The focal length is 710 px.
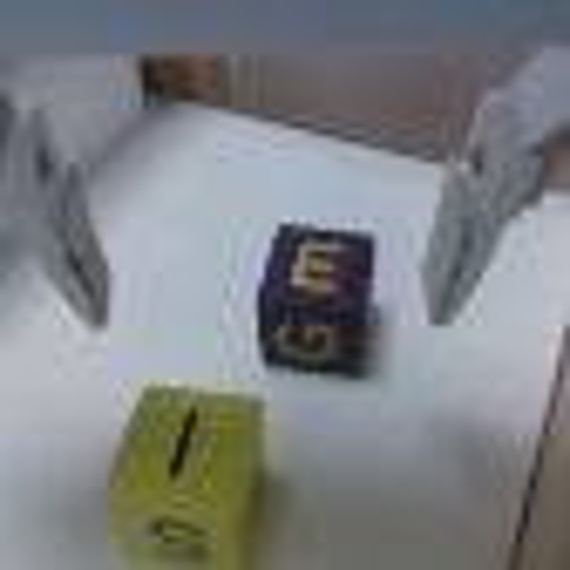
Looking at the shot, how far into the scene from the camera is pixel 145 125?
0.33 metres

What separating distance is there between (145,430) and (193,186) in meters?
0.14

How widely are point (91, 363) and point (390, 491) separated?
10.4cm

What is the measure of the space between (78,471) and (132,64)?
186mm

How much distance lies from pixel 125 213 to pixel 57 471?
0.372ft

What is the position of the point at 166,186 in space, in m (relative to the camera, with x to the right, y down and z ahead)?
(-0.052, -0.041, 0.297)

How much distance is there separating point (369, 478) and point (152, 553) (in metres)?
0.06

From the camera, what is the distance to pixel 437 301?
172 mm

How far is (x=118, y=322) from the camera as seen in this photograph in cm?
24.6

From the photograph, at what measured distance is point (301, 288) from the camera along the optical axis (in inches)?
8.33

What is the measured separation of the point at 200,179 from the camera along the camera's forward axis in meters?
0.30

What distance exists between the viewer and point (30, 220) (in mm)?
147

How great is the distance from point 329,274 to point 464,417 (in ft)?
0.20

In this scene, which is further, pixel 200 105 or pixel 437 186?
pixel 200 105

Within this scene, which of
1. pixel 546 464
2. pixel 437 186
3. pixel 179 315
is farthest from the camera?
pixel 437 186

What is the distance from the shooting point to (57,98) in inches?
11.12

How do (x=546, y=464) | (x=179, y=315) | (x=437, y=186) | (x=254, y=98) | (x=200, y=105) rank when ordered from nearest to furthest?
(x=546, y=464) < (x=179, y=315) < (x=437, y=186) < (x=200, y=105) < (x=254, y=98)

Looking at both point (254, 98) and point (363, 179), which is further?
point (254, 98)

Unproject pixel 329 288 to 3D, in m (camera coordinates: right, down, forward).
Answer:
(0.011, 0.001, 0.211)

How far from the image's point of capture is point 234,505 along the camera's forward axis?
0.532 ft

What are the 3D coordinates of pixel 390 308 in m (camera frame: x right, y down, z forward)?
(0.035, 0.008, 0.251)

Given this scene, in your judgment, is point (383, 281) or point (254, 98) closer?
point (383, 281)

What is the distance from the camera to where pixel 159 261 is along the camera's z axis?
0.874ft
